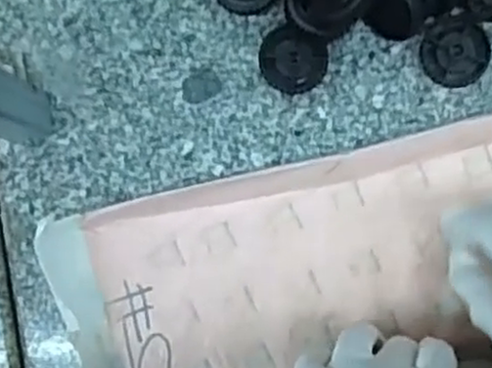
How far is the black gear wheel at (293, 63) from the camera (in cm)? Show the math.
Endpoints: (291, 22), (291, 96)
Physical size ~ 4.8 cm
Size in the image = 96 - 22 = 74 px
Focal length ~ 750 px
Depth = focal length * physical size / size in the image = 750 * 4.8 / 74 = 48.6 cm
